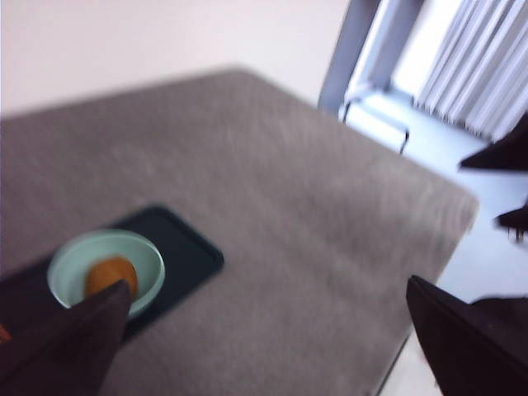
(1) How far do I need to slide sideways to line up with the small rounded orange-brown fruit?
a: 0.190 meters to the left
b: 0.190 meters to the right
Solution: a: 0.190 meters to the left
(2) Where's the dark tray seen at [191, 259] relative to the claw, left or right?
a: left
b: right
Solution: a: left
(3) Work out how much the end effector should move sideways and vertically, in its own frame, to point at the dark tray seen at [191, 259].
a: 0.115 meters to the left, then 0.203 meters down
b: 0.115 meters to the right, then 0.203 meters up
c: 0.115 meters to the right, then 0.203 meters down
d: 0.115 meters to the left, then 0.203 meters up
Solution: a: 0.115 meters to the left, then 0.203 meters down
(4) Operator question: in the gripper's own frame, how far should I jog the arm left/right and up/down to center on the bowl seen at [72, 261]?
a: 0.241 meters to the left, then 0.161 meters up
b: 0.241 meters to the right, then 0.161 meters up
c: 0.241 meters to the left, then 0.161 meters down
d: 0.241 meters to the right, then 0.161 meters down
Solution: c: 0.241 meters to the left, then 0.161 meters down
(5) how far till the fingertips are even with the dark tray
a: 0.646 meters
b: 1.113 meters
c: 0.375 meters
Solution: c: 0.375 meters
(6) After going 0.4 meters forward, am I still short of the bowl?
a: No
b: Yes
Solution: a: No
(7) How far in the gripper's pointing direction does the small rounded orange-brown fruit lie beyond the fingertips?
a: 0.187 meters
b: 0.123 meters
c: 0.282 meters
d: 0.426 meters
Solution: c: 0.282 meters
